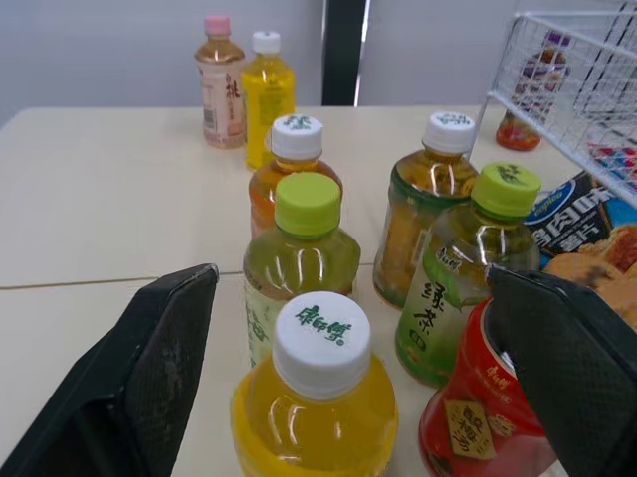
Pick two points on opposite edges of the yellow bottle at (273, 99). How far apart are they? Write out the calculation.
Physical size ≈ 5.5 cm
Edge pixels: (244, 101), (294, 98)
Apparent size = √((294 - 244)² + (101 - 98)²) = 50 px
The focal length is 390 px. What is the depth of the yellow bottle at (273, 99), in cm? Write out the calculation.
Depth = focal length × physical size / apparent size = 390 × 5.5 / 50 = 42.9 cm
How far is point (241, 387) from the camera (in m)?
0.147
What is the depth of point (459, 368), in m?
0.180
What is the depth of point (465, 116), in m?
0.252
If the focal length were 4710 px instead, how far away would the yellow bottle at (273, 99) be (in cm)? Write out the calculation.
Depth = focal length × physical size / apparent size = 4710 × 5.5 / 50 = 518.1 cm
